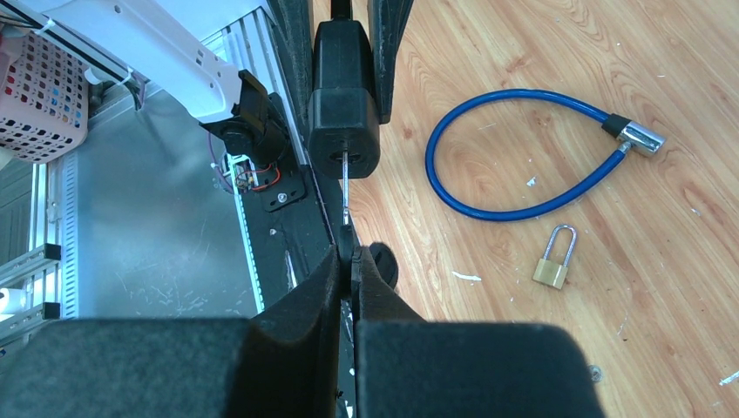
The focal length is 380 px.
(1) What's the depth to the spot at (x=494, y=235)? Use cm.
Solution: approximately 44.3 cm
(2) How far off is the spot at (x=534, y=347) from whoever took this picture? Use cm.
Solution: approximately 3.3 cm
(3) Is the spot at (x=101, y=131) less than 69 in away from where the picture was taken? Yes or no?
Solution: yes
